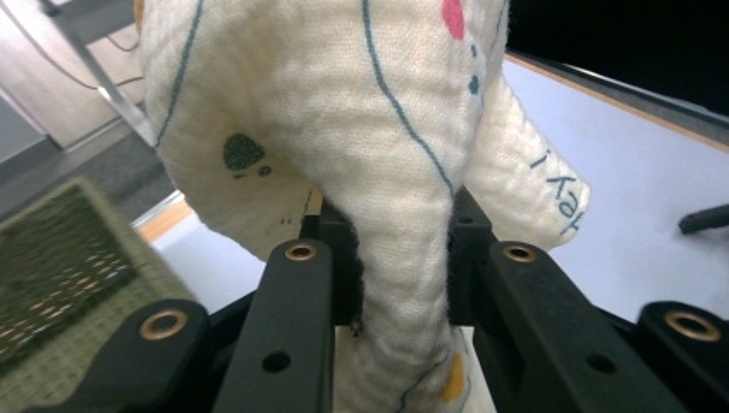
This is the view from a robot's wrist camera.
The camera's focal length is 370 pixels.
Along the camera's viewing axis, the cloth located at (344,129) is 7.7 cm out.
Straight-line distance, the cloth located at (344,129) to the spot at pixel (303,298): 3.5 cm.
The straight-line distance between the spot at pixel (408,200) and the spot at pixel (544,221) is 7.5 cm.
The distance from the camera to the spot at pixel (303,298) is 6.4 cm.
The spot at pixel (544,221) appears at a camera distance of 13.0 cm.
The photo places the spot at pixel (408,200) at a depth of 7.8 cm.
